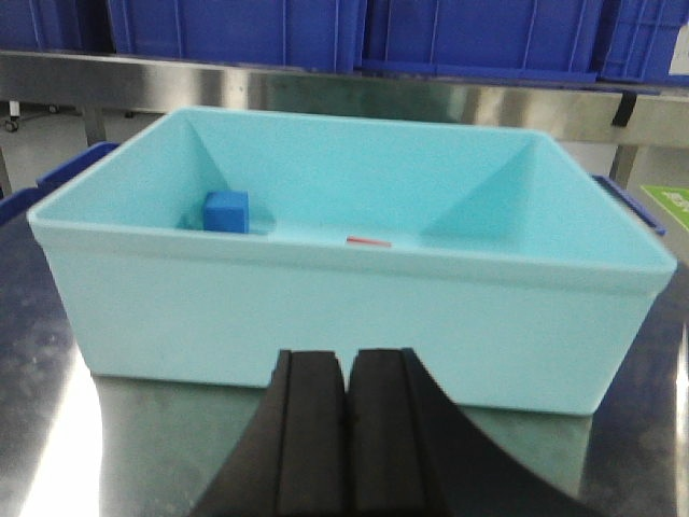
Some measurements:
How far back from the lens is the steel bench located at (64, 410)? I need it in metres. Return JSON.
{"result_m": 0.287}
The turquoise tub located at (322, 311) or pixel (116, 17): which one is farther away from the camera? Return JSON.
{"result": "pixel (116, 17)"}
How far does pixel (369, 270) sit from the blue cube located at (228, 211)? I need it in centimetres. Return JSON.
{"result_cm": 21.3}
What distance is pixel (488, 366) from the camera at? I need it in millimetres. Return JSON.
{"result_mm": 290}
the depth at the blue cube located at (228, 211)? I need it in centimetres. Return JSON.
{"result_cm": 44.1}
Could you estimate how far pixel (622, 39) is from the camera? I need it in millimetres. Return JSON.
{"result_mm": 783}
